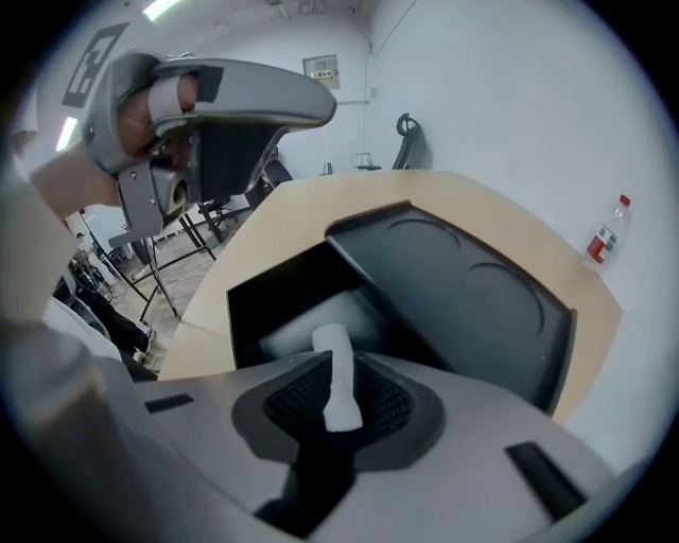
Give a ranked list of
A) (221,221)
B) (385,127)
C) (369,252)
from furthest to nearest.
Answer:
(221,221) > (385,127) > (369,252)

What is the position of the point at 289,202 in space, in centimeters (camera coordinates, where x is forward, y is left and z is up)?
(51.5, 18.3, 24.5)

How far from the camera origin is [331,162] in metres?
2.302

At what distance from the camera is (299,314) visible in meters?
0.198

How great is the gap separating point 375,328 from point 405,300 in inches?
2.98

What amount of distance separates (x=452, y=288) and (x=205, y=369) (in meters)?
0.288

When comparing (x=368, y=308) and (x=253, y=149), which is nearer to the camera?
(x=253, y=149)

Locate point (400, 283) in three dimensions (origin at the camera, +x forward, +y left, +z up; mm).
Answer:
(126, -48, -9)

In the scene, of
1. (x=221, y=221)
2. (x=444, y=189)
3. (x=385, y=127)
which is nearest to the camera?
(x=444, y=189)

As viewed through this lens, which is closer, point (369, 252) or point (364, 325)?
point (369, 252)

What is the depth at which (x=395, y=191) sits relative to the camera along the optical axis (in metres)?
0.492

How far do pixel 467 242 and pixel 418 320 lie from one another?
124 mm

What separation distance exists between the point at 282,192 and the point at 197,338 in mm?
633

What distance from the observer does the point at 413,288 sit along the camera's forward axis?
0.121 meters

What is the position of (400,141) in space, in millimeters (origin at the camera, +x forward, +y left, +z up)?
(1258, -578, 1286)

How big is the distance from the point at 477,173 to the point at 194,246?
3.359 m

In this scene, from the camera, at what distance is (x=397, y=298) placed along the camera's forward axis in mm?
117

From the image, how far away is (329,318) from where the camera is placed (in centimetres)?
19.2

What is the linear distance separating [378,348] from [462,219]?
1.257 ft

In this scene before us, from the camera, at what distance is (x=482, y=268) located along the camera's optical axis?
0.411ft

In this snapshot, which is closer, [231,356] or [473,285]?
[473,285]

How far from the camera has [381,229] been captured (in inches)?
7.27

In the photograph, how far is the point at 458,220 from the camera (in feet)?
1.087
